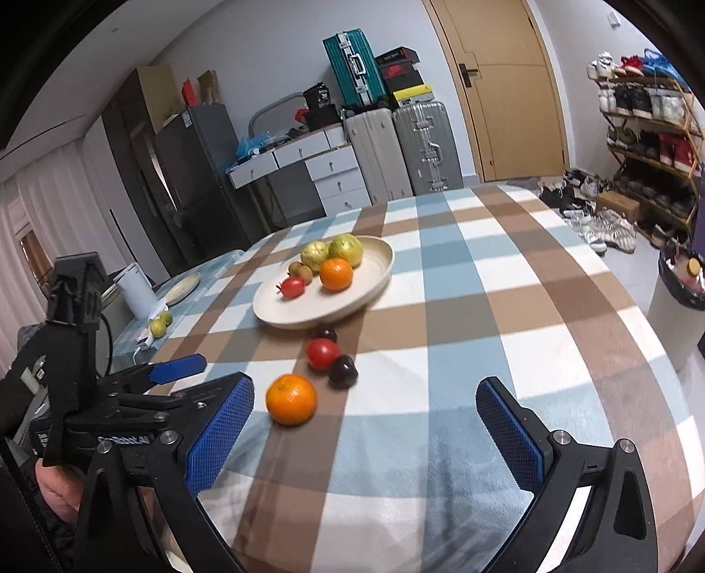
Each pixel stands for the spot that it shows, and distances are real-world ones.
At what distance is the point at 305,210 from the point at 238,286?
2.330 metres

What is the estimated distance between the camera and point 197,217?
2.247m

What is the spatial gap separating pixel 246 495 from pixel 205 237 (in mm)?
2845

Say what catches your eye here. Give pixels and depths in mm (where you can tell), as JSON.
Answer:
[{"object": "cream plate", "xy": [353, 300]}, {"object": "red tomato", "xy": [322, 352], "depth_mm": 242}]

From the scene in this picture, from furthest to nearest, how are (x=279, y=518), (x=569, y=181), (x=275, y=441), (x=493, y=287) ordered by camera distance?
(x=569, y=181)
(x=493, y=287)
(x=275, y=441)
(x=279, y=518)

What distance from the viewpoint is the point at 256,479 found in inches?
6.86

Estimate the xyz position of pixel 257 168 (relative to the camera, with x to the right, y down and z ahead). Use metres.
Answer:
(-0.879, -1.113, 1.880)

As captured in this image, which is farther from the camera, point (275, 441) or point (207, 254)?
point (207, 254)

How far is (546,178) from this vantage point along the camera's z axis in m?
2.090

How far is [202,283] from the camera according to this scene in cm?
96.1

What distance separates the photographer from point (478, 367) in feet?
0.676

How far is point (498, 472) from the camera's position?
13.4 centimetres

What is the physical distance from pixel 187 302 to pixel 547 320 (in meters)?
1.065

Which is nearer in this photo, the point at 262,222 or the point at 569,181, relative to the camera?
the point at 569,181

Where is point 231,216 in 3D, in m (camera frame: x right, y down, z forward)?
(-1.234, -0.815, 2.184)

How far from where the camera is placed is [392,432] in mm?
185

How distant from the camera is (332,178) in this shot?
75.01 inches

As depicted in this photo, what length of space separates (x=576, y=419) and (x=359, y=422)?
0.170 meters
